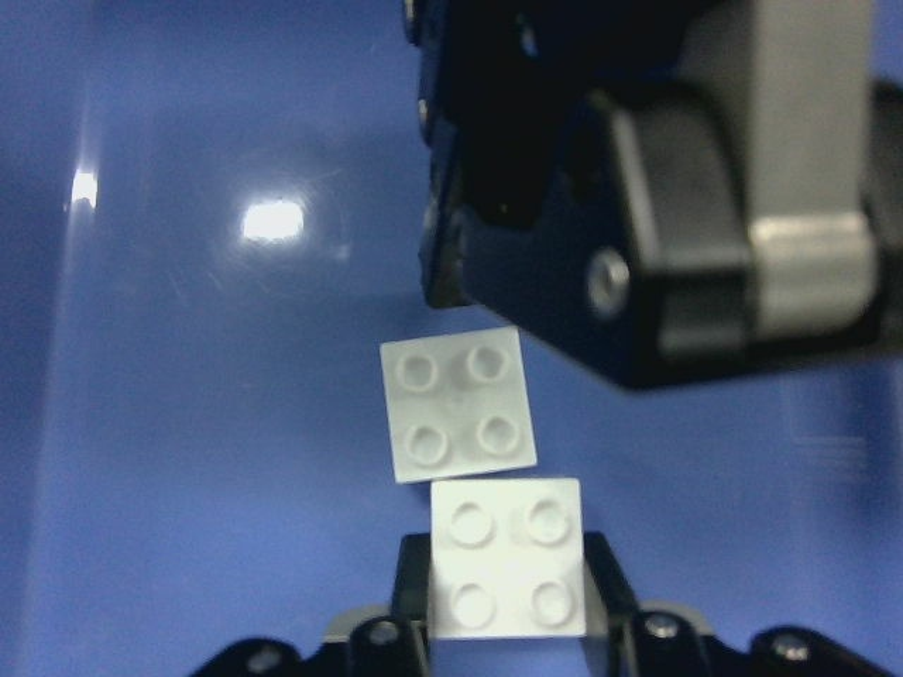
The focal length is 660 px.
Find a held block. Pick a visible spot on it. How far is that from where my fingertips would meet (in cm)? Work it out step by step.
Where the fingertips would meet: at (502, 574), depth ≈ 16.0 cm
Held block: at (505, 577), depth ≈ 13.7 cm
Ahead = object depth - fingertip depth = 13.7 - 16.0 = -2.3 cm
Right of the fingertips ≈ -0.1 cm
Down from the fingertips ≈ -0.8 cm
Total distance = √(ahead² + right² + down²) = √((-2.3)² + (-0.1)² + (-0.8)²) = 2.4 cm
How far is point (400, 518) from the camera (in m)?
0.163
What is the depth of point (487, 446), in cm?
14.4
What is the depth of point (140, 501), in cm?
16.5
